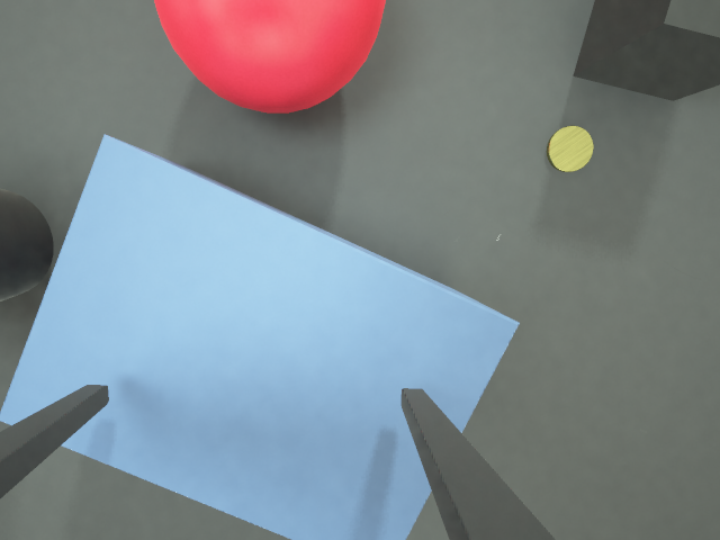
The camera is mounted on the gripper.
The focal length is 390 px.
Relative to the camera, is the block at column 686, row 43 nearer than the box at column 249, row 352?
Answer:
no
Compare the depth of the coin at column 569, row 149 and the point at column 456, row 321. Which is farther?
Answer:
coin at column 569, row 149
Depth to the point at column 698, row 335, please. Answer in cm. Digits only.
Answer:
19.4
